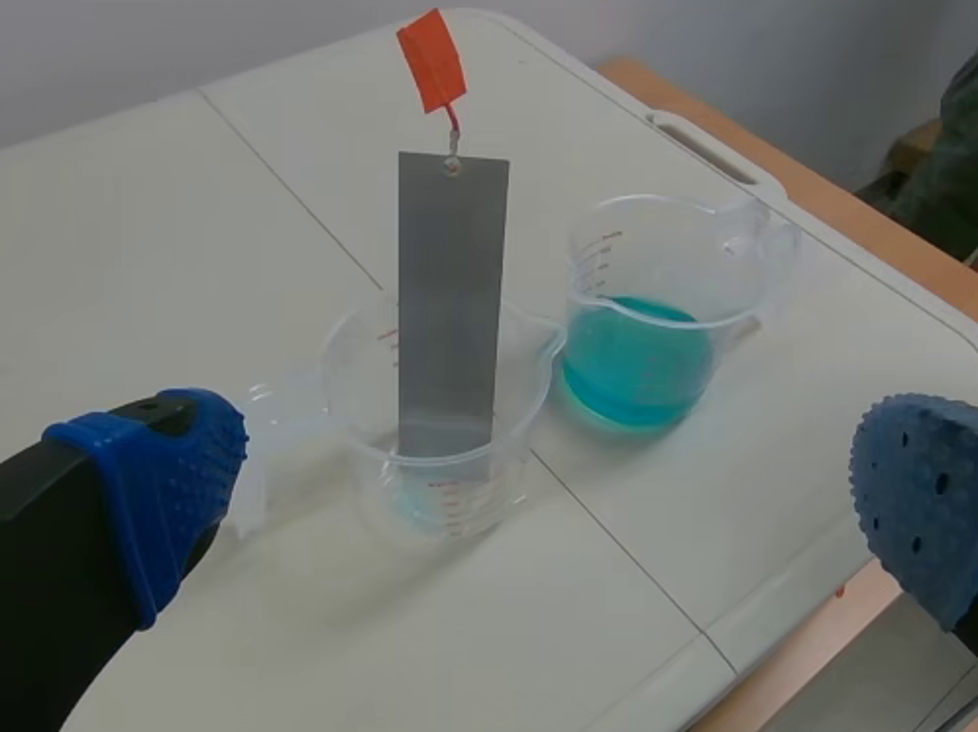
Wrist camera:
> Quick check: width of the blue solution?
approximately 0.07 metres
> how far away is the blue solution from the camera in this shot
approximately 0.37 metres
